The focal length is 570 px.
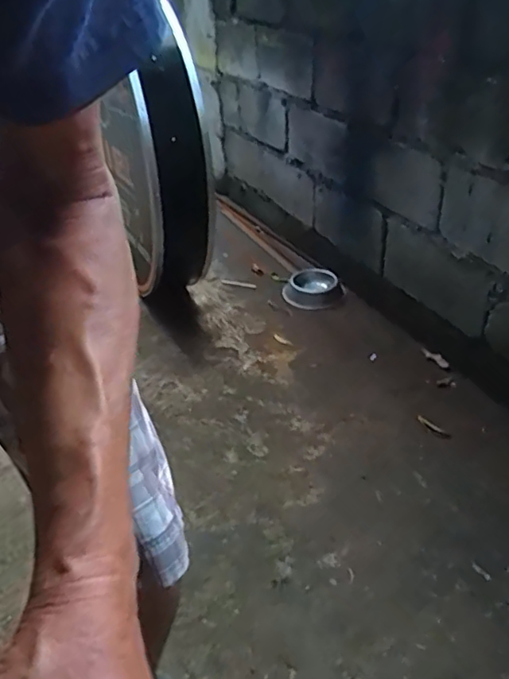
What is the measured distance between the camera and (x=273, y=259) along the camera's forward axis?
6.882ft

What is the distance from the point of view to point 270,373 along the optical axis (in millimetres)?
1569

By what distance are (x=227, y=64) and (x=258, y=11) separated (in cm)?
33.5

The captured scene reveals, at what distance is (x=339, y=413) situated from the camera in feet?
4.719

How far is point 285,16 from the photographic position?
180.9cm

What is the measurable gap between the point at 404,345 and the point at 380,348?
7.0 centimetres

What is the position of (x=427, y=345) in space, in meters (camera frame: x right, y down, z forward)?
(0.483, 0.015, 1.563)

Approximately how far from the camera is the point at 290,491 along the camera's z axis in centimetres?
120.3

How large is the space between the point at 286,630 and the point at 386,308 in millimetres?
991

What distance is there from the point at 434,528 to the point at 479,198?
719mm

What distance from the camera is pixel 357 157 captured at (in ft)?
5.392

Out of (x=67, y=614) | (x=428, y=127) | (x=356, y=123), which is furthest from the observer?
(x=356, y=123)

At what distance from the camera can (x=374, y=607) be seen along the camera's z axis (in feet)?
3.280

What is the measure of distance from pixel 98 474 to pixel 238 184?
91.47 inches

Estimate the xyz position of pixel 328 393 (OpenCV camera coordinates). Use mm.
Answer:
(199, 138, 1513)

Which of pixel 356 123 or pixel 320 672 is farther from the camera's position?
pixel 356 123

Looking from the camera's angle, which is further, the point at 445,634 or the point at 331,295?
the point at 331,295

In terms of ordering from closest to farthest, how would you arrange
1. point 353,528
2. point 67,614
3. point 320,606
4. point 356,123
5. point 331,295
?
point 67,614
point 320,606
point 353,528
point 356,123
point 331,295

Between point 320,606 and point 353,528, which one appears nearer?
point 320,606

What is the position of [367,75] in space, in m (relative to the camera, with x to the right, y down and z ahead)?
(0.320, -0.754, 1.550)

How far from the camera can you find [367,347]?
1647mm

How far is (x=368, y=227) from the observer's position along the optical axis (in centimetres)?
169.9

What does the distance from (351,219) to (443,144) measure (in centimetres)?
48.9
